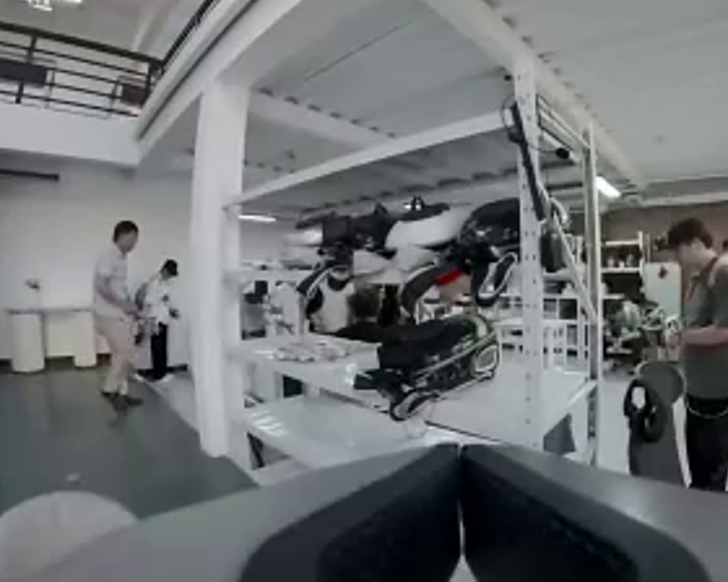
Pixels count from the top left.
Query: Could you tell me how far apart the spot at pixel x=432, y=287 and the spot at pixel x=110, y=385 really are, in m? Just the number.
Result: 4.09
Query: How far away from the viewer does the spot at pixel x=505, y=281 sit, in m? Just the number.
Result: 0.95
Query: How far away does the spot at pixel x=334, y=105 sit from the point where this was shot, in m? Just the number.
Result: 3.37
